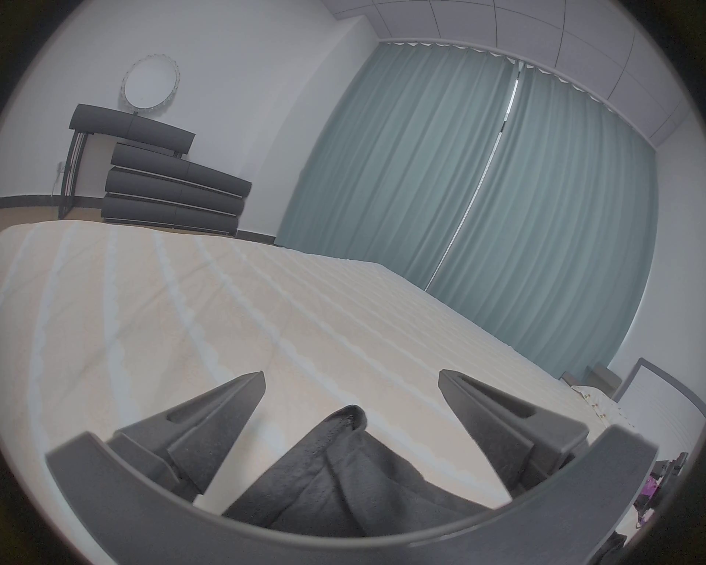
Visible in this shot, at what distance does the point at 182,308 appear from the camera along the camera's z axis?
0.492ft

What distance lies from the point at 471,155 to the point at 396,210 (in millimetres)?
721

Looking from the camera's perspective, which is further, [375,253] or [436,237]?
[375,253]

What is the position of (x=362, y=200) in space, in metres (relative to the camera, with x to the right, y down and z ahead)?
(0.089, -0.698, 1.538)

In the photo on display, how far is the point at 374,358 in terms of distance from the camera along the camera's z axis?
0.785 feet

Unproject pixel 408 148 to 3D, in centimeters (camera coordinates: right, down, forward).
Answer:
(45.4, -108.4, 131.5)

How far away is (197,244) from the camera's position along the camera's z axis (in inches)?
11.05

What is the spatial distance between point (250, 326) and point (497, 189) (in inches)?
61.48

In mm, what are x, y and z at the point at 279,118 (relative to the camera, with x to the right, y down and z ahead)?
(-672, -1511, 1354)

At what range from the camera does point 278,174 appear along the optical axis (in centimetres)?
165.2

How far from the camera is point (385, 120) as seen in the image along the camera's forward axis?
1.38 meters

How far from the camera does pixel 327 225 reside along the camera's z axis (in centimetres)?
172.7

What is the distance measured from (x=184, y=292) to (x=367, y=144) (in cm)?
184.3

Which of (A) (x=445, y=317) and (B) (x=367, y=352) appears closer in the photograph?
(B) (x=367, y=352)

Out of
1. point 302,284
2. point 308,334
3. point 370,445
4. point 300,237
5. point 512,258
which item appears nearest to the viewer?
point 370,445

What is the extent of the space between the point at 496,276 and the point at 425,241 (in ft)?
1.82

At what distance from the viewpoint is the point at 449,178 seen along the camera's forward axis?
1.19 m

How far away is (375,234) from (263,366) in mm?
1452

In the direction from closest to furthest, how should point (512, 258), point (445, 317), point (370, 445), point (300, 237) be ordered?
1. point (370, 445)
2. point (445, 317)
3. point (512, 258)
4. point (300, 237)

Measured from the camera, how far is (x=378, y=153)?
1441 millimetres

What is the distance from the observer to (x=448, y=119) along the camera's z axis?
3.712ft

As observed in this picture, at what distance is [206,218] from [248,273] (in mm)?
1582

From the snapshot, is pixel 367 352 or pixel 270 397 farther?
pixel 367 352
